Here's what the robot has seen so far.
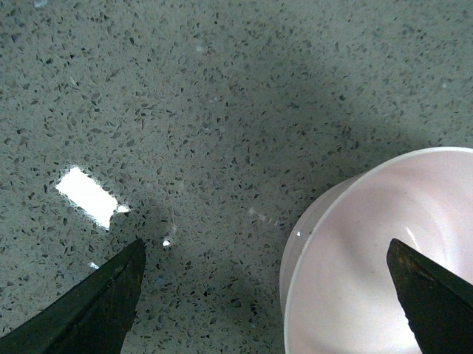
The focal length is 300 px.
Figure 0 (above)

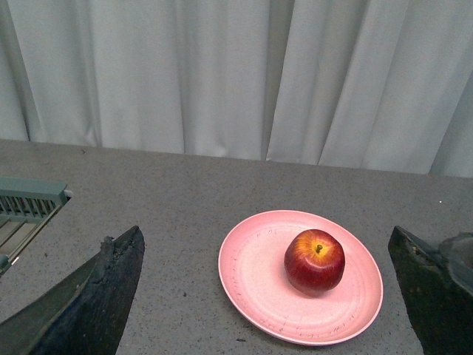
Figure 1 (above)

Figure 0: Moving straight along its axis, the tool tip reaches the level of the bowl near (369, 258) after three centimetres.
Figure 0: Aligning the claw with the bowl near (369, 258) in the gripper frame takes six centimetres to the right and four centimetres down.
